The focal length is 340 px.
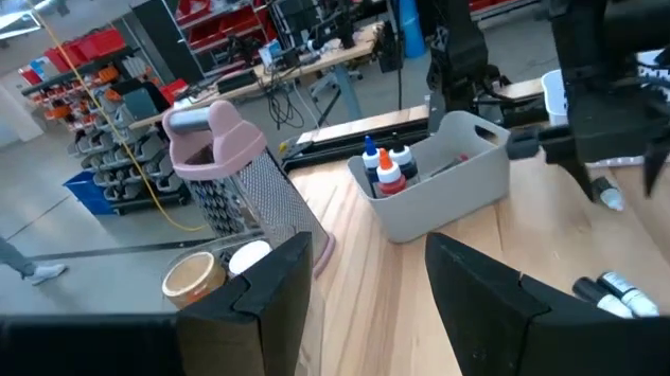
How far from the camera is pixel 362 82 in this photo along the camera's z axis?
3755 millimetres

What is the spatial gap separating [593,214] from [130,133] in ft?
9.549

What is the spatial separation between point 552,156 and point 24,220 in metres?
5.131

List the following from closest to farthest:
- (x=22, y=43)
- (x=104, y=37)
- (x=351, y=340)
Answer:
(x=351, y=340), (x=104, y=37), (x=22, y=43)

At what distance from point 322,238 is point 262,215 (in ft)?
0.364

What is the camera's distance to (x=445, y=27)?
0.503m

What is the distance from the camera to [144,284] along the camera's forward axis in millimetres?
2151

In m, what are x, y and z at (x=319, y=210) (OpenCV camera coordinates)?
(-0.025, 0.037, 0.573)

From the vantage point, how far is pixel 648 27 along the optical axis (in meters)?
0.238

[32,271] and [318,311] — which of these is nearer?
[318,311]

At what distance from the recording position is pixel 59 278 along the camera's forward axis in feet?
8.569

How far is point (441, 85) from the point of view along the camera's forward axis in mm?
559

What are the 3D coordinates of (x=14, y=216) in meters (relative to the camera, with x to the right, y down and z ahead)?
(-3.759, 0.335, 4.039)

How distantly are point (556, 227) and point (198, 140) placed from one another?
43.0 centimetres

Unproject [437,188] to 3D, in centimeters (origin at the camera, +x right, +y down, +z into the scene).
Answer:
(11.9, 0.0, 39.8)

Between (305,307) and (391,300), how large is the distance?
30.1cm

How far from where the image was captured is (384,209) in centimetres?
39.7

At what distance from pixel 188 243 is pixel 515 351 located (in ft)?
8.411

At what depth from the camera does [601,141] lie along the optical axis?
27.4 cm

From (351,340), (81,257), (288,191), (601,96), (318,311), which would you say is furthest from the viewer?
(81,257)

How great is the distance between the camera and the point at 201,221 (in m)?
2.557

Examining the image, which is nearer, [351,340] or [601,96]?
[601,96]

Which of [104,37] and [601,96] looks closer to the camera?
[601,96]
